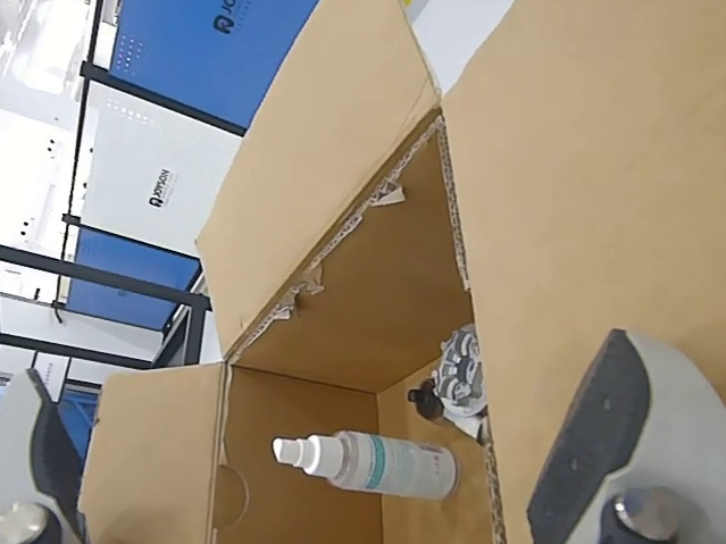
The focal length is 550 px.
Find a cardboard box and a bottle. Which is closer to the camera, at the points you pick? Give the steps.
Cardboard box: at (685, 144), depth ≈ 13.3 cm
Bottle: at (357, 461), depth ≈ 35.7 cm
Comparison: 13.3 < 35.7
Closer: cardboard box
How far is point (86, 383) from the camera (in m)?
3.461
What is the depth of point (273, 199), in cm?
38.6
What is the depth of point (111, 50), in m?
2.405
